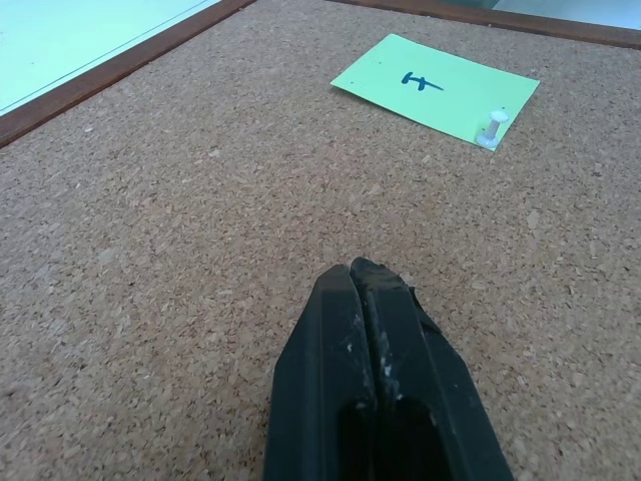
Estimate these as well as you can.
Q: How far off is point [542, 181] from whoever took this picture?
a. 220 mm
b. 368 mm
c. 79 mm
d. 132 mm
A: d. 132 mm
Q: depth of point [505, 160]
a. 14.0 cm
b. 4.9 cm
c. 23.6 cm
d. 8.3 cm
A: a. 14.0 cm
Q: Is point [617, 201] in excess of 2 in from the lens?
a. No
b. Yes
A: b. Yes
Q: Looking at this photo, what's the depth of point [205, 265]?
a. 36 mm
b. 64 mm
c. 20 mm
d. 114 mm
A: d. 114 mm
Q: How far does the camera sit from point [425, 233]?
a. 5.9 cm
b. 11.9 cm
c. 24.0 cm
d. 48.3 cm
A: b. 11.9 cm
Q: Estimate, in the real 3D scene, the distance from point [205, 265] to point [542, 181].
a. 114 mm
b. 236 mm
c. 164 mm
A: a. 114 mm
